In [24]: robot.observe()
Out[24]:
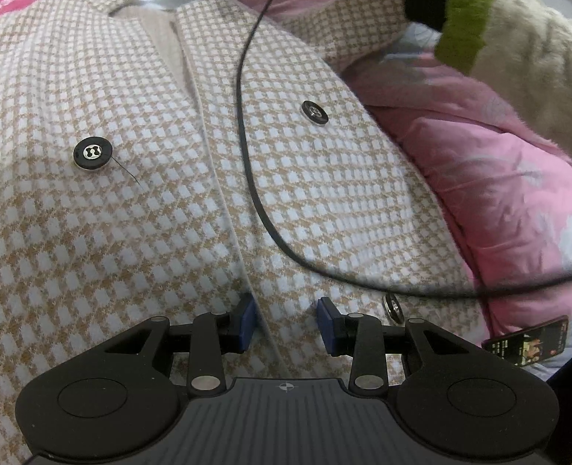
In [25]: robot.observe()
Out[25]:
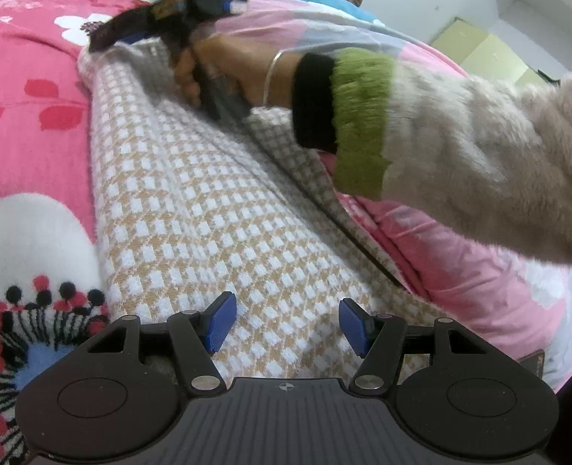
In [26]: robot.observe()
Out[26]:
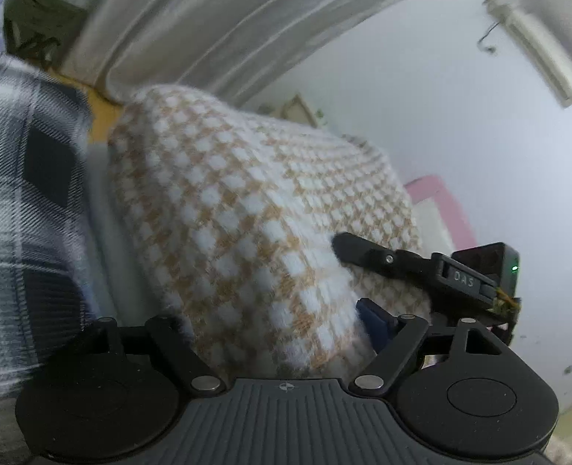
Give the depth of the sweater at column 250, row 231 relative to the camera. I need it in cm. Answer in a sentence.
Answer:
The camera sees the sweater at column 250, row 231 at a depth of 10.2 centimeters.
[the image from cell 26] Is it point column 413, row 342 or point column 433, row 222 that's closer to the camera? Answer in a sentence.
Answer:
Of point column 413, row 342 and point column 433, row 222, the one in front from the camera's view is point column 413, row 342.
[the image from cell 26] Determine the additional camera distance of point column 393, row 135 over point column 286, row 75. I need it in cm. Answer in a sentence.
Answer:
The additional distance from the camera to point column 393, row 135, beyond point column 286, row 75, is 20.6 centimeters.
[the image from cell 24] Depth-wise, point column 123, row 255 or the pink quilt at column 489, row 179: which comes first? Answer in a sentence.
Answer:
For point column 123, row 255 versus the pink quilt at column 489, row 179, closer to the camera is point column 123, row 255.
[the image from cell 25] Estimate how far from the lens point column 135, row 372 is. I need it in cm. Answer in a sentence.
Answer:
The camera is separated from point column 135, row 372 by 5.8 centimeters.
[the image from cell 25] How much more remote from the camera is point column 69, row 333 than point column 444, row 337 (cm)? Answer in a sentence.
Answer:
Relative to point column 444, row 337, point column 69, row 333 is further back by 2.7 centimeters.
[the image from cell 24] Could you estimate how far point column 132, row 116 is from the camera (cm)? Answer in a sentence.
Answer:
From where the picture was taken, point column 132, row 116 is about 15.4 centimeters away.
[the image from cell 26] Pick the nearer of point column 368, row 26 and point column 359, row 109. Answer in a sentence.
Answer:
In the depth comparison of point column 368, row 26 and point column 359, row 109, the closer one is point column 368, row 26.
